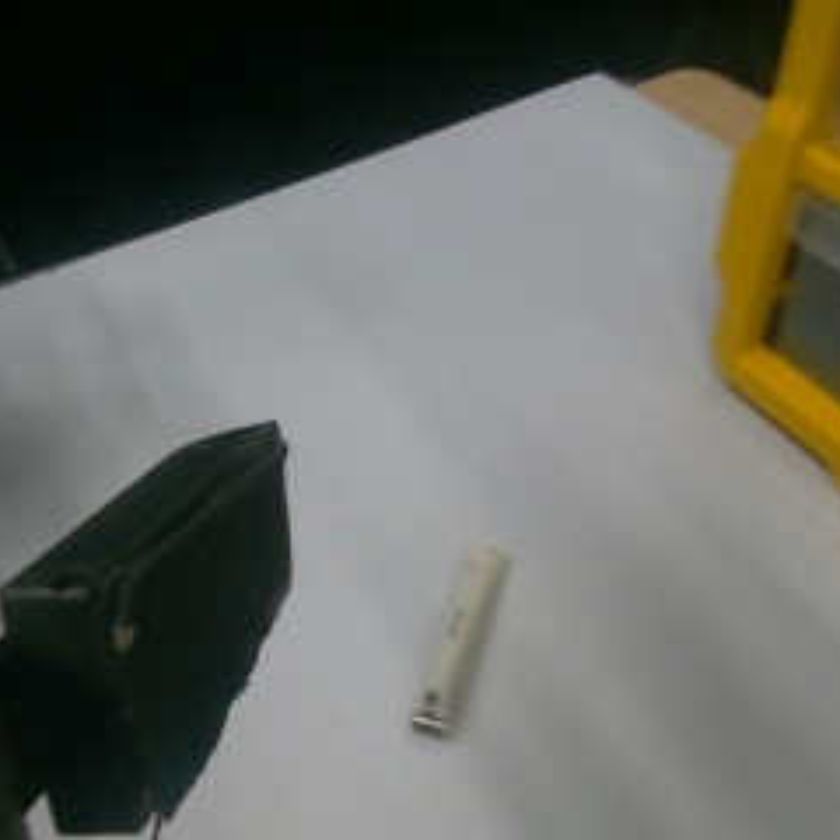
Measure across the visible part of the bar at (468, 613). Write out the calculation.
Real size ≈ 6.6 cm
Endpoints: (430, 730), (490, 550)
Size in pixels = √((490 − 430)² + (730 − 550)²) = 190 px
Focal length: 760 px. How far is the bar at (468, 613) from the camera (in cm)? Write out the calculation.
Distance = focal length × real size ÷ size in pixels = 760 × 6.6 ÷ 190 = 26.4 cm
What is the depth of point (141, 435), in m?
0.327
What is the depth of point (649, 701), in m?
0.253
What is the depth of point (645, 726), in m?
0.248
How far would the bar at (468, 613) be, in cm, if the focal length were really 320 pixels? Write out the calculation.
Distance = focal length × real size ÷ size in pixels = 320 × 6.6 ÷ 190 = 11.1 cm
